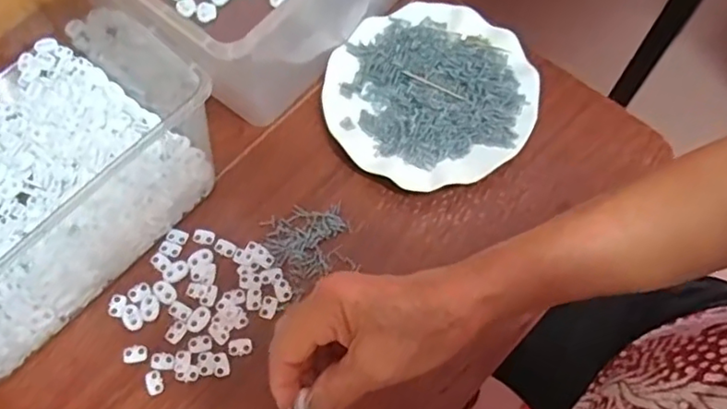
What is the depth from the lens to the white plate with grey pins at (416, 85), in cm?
54.1
